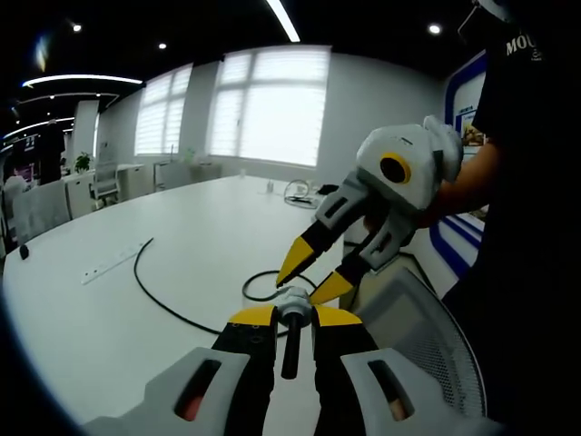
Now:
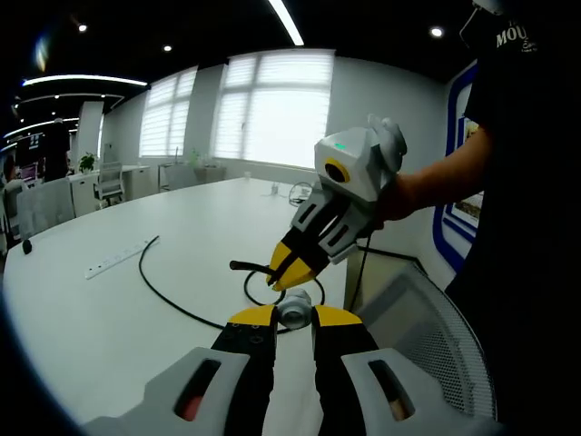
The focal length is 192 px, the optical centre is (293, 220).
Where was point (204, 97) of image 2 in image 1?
[199, 94]
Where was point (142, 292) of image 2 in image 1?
[138, 297]
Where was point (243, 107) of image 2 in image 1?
[239, 104]
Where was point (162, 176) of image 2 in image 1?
[157, 175]
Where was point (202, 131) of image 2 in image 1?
[198, 128]
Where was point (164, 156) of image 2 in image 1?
[160, 154]
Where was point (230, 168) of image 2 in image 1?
[225, 165]
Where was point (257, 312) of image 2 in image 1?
on the gripper
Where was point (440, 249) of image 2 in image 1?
[438, 247]
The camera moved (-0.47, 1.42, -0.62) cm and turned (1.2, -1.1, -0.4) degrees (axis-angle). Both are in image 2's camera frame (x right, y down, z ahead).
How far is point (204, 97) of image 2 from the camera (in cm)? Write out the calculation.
In image 1: (199, 94)
Lens distortion: too large to triangulate
Depth ≈ 258.3 cm
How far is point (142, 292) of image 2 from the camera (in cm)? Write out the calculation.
In image 1: (138, 297)
Lens distortion: too large to triangulate
Depth ≈ 30.4 cm
